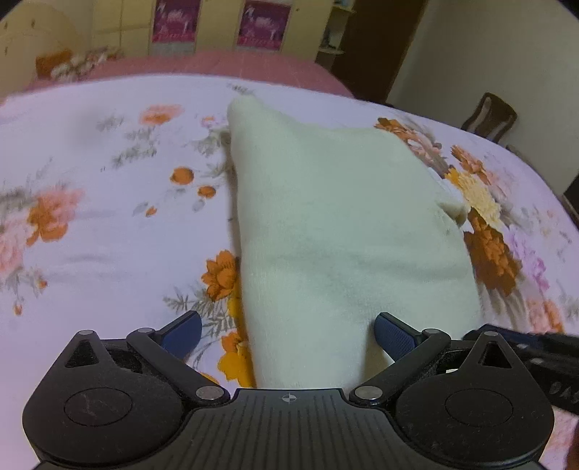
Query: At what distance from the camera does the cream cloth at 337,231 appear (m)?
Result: 0.17m
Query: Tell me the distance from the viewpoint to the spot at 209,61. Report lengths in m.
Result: 1.18m
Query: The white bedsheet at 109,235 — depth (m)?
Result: 0.17m
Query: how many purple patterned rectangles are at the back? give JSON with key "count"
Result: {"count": 2}
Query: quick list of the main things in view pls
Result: plain cream cloth, floral fabric, black devices, purple patterned rectangles
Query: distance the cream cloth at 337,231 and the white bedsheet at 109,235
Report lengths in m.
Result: 0.16m
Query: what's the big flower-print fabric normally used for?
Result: covering a bed or table
